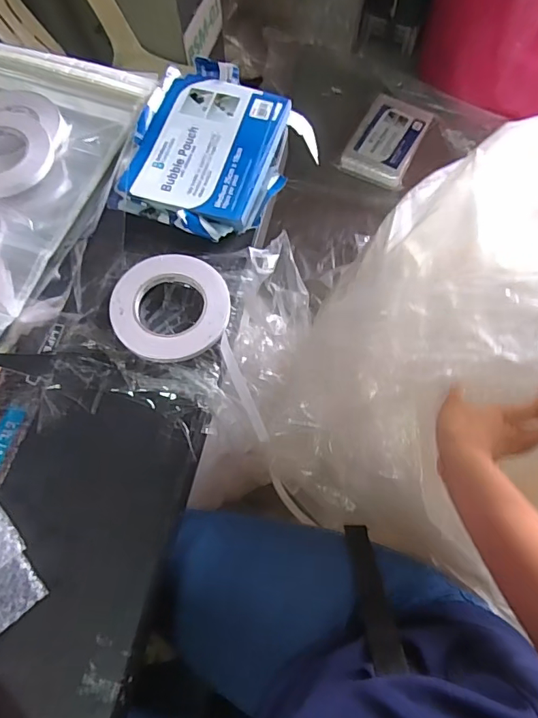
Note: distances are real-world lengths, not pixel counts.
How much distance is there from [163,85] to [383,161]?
3.239 feet

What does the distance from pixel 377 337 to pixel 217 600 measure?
1.034ft

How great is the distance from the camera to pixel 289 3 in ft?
5.13

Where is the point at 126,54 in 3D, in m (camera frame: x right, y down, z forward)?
(-0.340, -0.727, 1.150)

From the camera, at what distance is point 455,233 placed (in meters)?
0.55

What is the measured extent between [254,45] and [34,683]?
1.84 m

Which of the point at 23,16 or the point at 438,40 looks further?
the point at 438,40

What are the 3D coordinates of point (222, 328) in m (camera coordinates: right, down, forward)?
(-0.052, -0.034, 0.540)

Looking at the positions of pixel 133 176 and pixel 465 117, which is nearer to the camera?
pixel 133 176

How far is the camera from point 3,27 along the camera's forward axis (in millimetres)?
951

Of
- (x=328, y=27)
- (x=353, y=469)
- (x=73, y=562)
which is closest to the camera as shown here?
(x=73, y=562)

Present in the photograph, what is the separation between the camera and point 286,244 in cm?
65.3

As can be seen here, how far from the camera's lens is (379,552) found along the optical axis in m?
0.49

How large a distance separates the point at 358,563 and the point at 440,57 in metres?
1.61

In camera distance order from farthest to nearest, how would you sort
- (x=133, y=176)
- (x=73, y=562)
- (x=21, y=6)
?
(x=21, y=6) > (x=133, y=176) > (x=73, y=562)

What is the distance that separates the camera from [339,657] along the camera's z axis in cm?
38.3

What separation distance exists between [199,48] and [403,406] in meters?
1.12

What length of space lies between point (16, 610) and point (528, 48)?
5.510 ft

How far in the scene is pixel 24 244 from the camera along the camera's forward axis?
59.3 centimetres

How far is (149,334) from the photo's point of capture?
1.765 ft

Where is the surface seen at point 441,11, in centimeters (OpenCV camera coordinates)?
(51.5, -103.5, 143.9)

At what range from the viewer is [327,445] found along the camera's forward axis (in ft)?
1.81

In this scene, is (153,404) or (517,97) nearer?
(153,404)
